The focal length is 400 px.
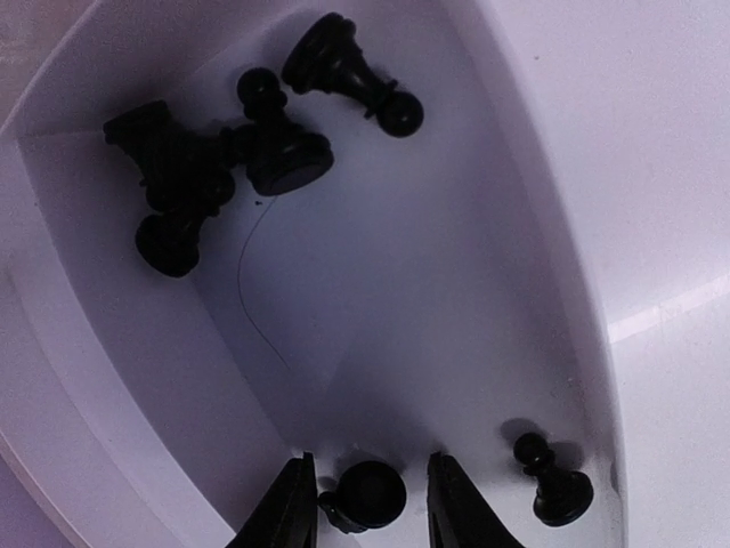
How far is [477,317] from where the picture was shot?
8.0 centimetres

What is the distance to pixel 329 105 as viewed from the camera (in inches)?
2.85

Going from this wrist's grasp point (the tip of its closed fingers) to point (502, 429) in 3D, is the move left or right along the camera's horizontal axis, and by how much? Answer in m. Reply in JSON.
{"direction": "right", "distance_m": 0.031}

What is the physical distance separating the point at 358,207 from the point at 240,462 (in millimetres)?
66

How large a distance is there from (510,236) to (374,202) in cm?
2.7

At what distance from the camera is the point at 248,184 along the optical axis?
82 millimetres

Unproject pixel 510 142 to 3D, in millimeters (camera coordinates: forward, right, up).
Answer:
(67, 26, 24)

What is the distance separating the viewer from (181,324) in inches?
3.42

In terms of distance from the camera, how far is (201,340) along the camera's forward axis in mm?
91

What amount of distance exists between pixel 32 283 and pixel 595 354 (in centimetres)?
18.1

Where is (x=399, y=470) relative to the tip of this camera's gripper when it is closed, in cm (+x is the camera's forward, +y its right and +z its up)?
(0.4, 0.8, -0.1)

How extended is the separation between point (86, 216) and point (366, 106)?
6.1 cm

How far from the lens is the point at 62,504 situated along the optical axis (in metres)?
0.118

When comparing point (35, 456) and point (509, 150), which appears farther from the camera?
point (35, 456)

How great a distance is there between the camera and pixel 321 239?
0.082m

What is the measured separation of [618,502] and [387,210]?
0.341 feet

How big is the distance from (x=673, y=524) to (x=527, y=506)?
0.189 feet

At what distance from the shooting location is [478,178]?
0.233 feet

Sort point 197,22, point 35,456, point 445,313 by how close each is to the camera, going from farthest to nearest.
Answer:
point 35,456, point 445,313, point 197,22

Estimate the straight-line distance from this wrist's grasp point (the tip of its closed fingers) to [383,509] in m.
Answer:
0.011

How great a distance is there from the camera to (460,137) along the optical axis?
0.228 feet

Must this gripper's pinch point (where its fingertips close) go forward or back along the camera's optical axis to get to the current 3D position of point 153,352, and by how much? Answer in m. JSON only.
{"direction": "back", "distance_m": 0.017}

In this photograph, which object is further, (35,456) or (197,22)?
(35,456)

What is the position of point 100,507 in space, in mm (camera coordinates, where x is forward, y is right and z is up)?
(133, -120, -105)

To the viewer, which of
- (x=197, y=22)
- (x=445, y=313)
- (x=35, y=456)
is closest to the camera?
(x=197, y=22)

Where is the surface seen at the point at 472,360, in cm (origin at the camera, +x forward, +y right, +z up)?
(8.3, 2.3, -1.8)
